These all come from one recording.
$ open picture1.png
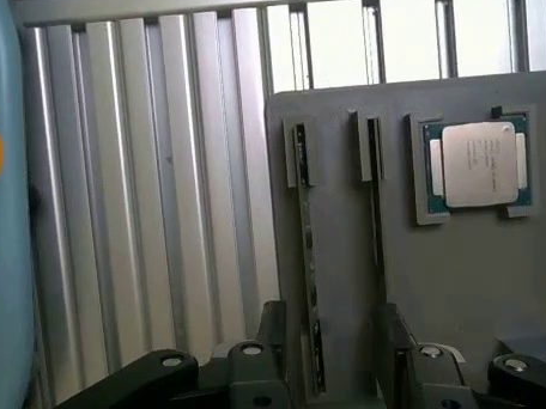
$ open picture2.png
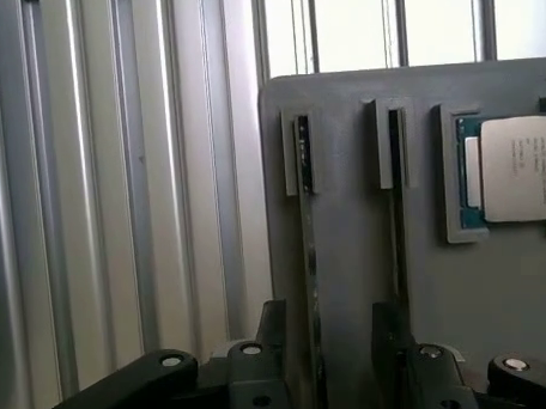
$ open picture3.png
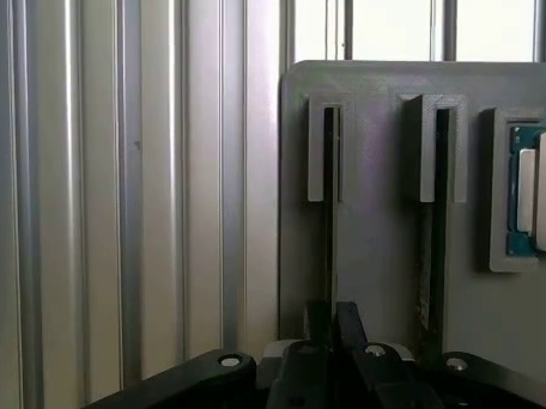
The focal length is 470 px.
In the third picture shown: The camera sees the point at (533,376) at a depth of 17.6 cm.
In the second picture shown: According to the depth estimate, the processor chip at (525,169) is 18.4 cm from the camera.
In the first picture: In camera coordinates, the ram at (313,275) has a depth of 25.2 cm.
